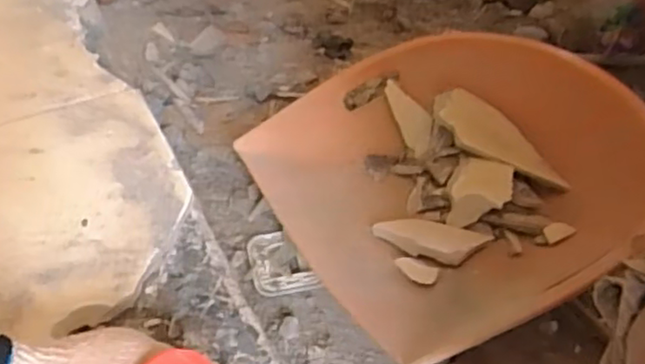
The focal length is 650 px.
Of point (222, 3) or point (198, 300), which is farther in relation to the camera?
point (222, 3)

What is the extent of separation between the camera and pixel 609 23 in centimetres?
101.6

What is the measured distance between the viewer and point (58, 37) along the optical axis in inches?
33.40

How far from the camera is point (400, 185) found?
0.804 m

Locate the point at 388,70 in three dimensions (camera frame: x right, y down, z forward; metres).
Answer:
(0.087, -0.146, 0.854)

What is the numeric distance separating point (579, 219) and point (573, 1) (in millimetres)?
578

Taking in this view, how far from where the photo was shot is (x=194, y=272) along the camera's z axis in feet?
1.985

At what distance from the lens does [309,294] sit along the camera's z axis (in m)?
0.691

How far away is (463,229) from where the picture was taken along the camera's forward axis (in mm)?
751

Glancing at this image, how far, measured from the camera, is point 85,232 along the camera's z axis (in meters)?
0.619

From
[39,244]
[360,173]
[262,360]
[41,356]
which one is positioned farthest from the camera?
[360,173]

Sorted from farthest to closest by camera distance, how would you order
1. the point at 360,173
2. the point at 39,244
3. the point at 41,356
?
the point at 360,173 > the point at 39,244 > the point at 41,356

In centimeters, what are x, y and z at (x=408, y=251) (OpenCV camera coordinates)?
(9.3, 7.5, 70.8)

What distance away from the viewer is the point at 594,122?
2.601 ft

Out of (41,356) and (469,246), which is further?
(469,246)

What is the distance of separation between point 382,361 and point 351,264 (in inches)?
4.12

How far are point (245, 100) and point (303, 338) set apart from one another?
42.4 centimetres

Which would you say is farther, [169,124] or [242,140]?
[169,124]

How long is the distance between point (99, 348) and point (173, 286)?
16.1 centimetres

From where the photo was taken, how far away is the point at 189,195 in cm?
65.9

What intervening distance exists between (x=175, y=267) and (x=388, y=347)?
8.26 inches

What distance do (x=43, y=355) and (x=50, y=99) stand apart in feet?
1.368

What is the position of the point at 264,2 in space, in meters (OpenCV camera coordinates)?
(-0.102, -0.318, 1.155)
